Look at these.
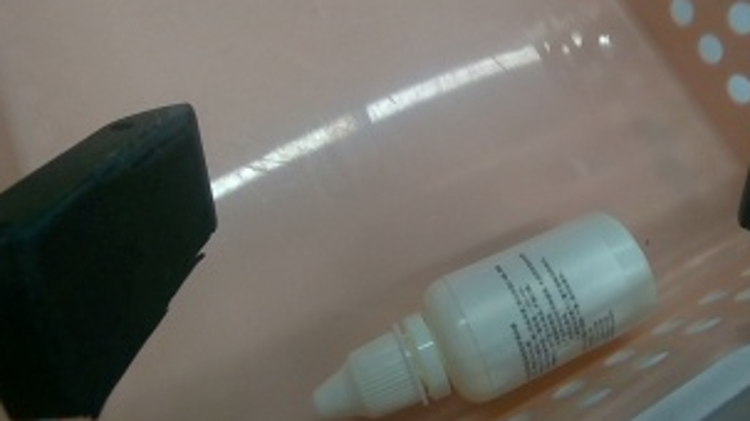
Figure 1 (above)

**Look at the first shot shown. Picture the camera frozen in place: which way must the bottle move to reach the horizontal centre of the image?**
left

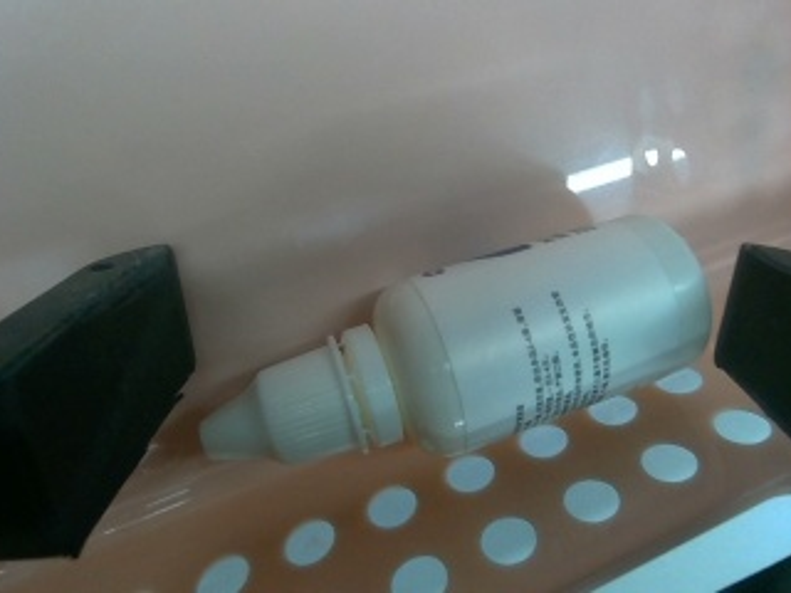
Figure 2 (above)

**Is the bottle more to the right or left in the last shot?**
right

